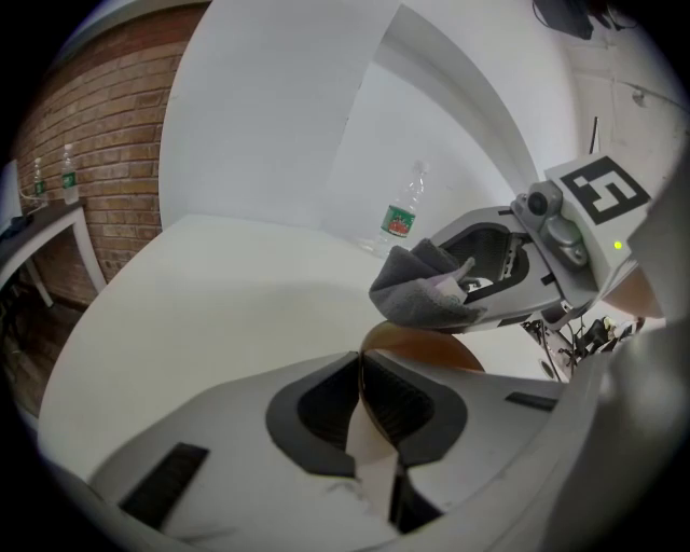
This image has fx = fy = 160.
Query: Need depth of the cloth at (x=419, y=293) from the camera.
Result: 3.7 inches
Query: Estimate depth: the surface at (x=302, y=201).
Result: 13.7 inches
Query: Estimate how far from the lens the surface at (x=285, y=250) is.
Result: 10.6 inches
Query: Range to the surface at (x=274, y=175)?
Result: 11.6 inches
